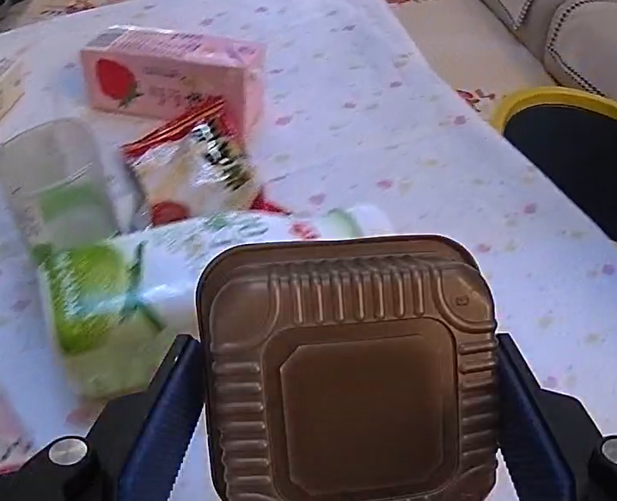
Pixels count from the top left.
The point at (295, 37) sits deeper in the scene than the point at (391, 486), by 0.32 meters.
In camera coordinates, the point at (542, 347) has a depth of 0.24 meters.
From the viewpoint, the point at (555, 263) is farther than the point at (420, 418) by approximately 0.18 meters.
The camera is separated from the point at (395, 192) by 0.31 meters.
